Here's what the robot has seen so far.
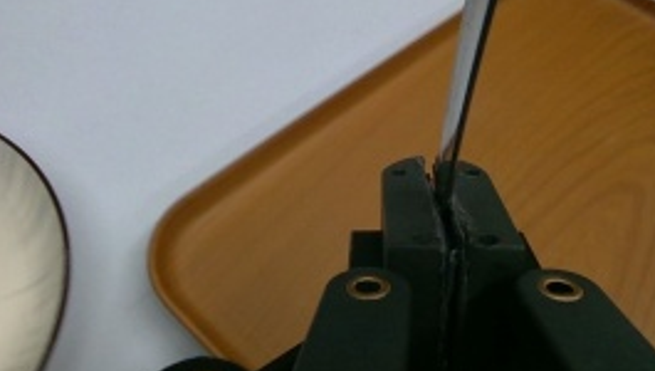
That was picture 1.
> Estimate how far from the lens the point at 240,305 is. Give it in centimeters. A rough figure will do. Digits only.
22
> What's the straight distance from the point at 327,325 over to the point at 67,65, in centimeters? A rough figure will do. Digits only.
28
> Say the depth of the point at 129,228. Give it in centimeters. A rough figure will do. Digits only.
24
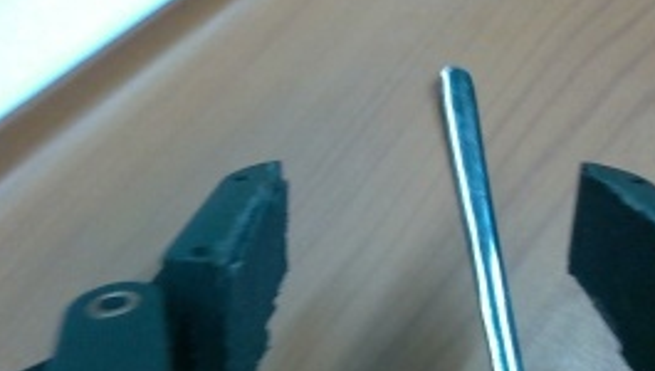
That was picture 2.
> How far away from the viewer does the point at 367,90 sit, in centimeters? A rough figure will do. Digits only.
16
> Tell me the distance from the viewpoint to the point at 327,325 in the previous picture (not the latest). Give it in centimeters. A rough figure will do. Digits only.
7
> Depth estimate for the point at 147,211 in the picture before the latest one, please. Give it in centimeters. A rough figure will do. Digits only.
24
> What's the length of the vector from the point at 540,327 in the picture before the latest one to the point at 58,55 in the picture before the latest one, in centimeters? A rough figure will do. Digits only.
30
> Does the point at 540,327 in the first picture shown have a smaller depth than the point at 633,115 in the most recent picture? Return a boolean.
True
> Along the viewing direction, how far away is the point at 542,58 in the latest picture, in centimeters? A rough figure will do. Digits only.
17
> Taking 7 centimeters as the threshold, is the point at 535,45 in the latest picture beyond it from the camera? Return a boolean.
True
